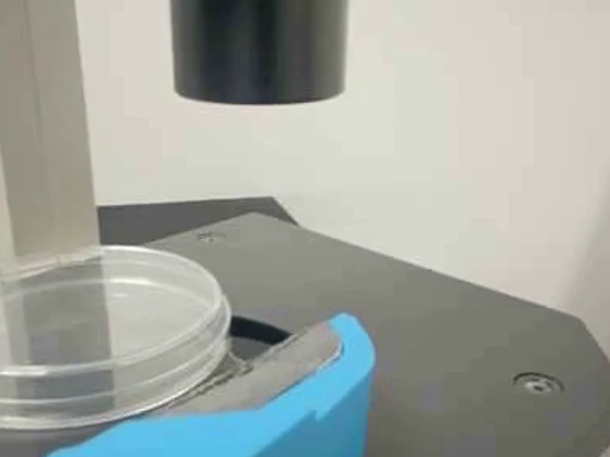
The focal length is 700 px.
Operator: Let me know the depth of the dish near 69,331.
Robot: Approximately 205 mm
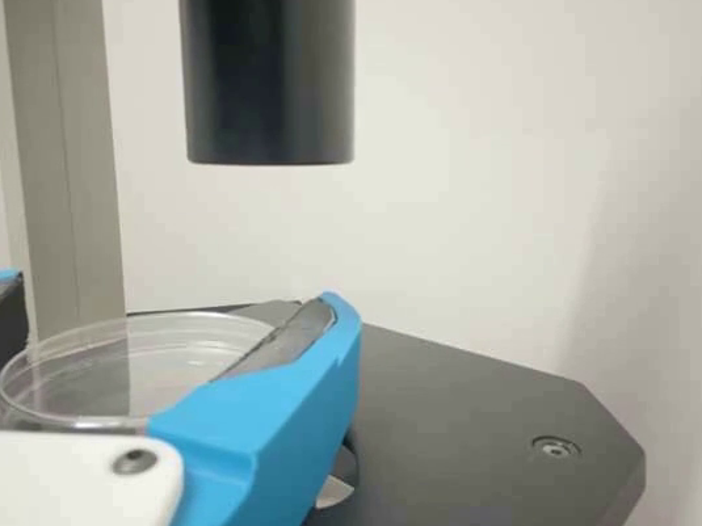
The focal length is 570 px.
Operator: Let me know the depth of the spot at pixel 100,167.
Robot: Approximately 246 mm
